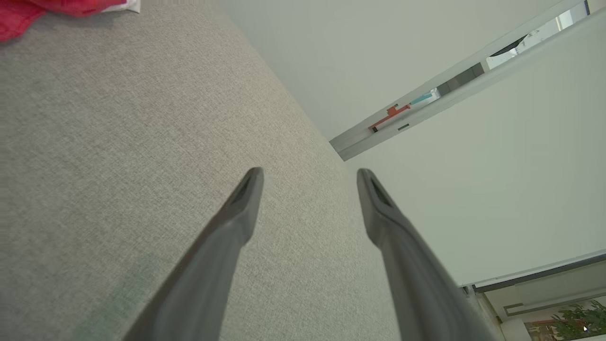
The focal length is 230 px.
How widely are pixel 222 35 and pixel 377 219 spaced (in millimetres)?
348

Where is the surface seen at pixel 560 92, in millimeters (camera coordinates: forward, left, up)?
(591, -701, 194)

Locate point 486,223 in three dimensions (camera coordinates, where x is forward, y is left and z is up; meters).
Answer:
(0.875, -0.709, -0.231)

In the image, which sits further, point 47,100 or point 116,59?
point 116,59

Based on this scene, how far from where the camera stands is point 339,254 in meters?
0.291

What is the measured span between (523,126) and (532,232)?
0.495m

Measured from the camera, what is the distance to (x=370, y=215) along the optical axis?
0.084 m

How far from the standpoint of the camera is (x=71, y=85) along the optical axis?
14.5 cm

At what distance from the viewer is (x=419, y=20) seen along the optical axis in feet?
1.863

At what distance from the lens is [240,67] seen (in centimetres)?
31.9

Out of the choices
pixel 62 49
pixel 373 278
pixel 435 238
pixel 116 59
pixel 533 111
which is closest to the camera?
pixel 62 49

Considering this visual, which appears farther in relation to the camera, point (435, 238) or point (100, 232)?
point (435, 238)

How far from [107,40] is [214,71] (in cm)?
10.4

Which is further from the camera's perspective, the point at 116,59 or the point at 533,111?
the point at 533,111

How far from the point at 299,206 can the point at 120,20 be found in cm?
24.9

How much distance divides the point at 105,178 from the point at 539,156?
40.50 inches

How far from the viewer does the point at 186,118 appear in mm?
205

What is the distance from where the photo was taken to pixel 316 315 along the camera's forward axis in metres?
0.220

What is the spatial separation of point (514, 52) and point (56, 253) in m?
0.882

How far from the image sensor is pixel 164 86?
20.1 cm

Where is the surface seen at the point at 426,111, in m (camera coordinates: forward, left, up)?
(0.689, -0.371, 0.158)

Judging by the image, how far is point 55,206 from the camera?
11.8 centimetres

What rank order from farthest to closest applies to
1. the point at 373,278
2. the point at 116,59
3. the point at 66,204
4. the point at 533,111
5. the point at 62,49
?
the point at 533,111, the point at 373,278, the point at 116,59, the point at 62,49, the point at 66,204
